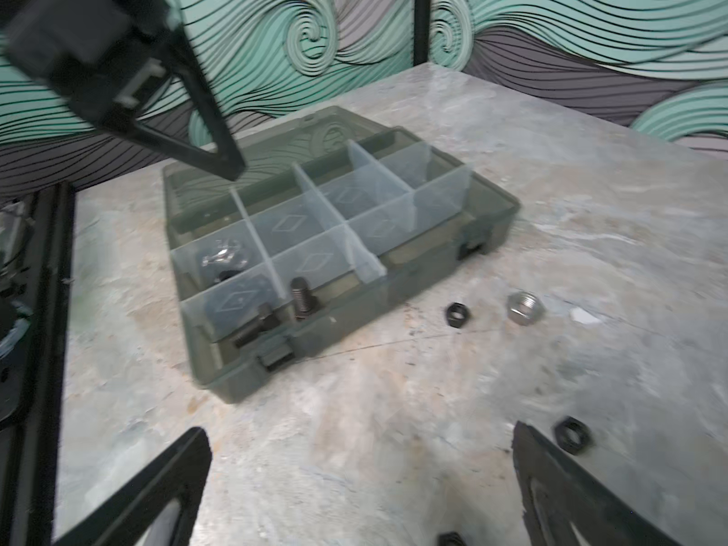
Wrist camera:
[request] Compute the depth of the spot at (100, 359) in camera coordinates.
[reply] The spot at (100, 359) sits about 273 mm away.
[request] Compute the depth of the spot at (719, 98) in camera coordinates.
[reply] The spot at (719, 98) sits about 373 mm away.
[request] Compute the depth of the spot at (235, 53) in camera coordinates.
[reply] The spot at (235, 53) sits about 521 mm away.
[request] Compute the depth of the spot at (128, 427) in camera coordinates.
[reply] The spot at (128, 427) sits about 233 mm away.
